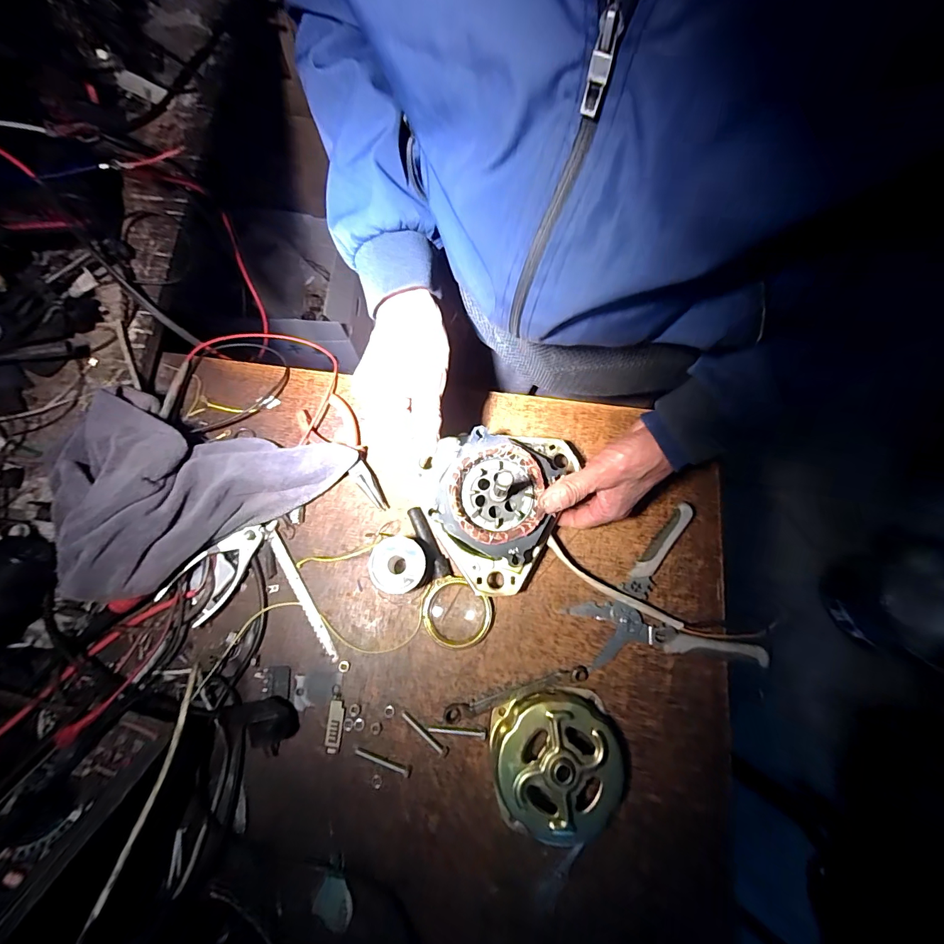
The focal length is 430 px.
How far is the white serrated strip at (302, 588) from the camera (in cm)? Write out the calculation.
Opposite edges: (270, 531), (336, 662)
Actual span parallel to the image plane ≈ 14.9 cm
Apparent span = sqrt((336 - 270)^2 + (662 - 531)^2) = 147 px
Distance = focal length * actual span / apparent span = 430 * 14.9 / 147 = 43.6 cm
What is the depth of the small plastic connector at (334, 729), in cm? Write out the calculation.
Opposite edges: (339, 697), (330, 754)
Actual span parallel to the image plane ≈ 5.5 cm
Apparent span = sqrt((339 - 330)^2 + (754 - 697)^2) = 58 px
Distance = focal length * actual span / apparent span = 430 * 5.5 / 58 = 40.8 cm
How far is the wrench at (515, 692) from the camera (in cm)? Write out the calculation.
Opposite edges: (443, 717), (589, 670)
Actual span parallel to the image plane ≈ 14.9 cm
Apparent span = sqrt((589 - 443)^2 + (717 - 670)^2) = 153 px
Distance = focal length * actual span / apparent span = 430 * 14.9 / 153 = 41.9 cm
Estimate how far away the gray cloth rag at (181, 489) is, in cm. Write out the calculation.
Opposite edges: (52, 464), (355, 464)
Actual span parallel to the image plane ≈ 28.7 cm
Apparent span = 355 - 52 = 303 px
Distance = focal length * actual span / apparent span = 430 * 28.7 / 303 = 40.7 cm
